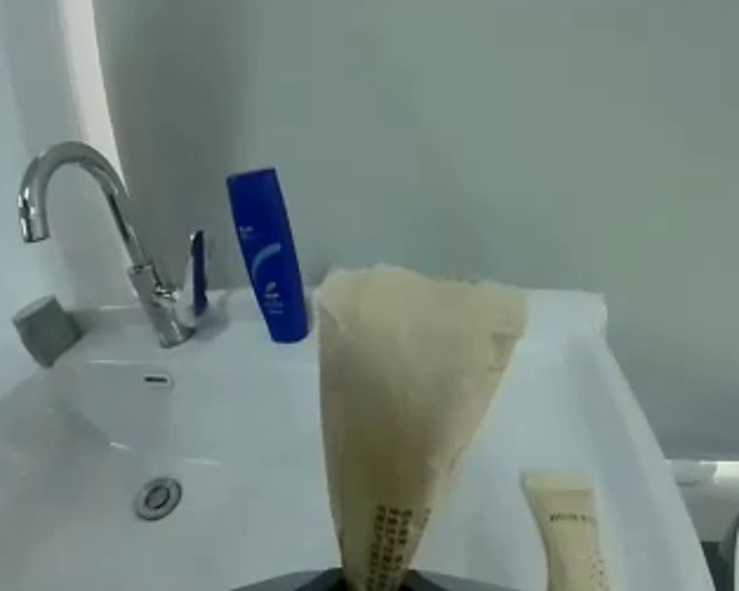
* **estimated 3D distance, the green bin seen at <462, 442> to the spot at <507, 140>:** no green bin in view
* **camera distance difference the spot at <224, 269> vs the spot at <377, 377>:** 21 in
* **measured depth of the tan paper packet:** 3 in
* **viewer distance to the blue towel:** blue towel not found
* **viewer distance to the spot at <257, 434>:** 15 in
